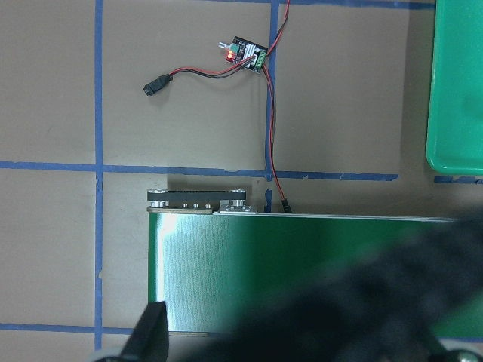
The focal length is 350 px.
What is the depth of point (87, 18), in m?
0.48
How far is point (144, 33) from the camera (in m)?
0.48
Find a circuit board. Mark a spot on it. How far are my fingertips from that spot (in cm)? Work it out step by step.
Where the fingertips would meet: pixel (270, 307), depth ≈ 16.0 cm
Circuit board: pixel (242, 49), depth ≈ 47.7 cm
Forward = object depth - fingertip depth = 47.7 - 16.0 = 31.7 cm
Right of the fingertips ≈ -1.4 cm
Down from the fingertips ≈ -23.9 cm
Total distance = sqrt(forward^2 + right^2 + down^2) = sqrt(31.7^2 + (-1.4)^2 + (-23.9)^2) = 39.7 cm
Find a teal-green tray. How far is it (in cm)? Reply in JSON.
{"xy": [455, 121], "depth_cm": 49.2}
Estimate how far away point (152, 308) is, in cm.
13.8
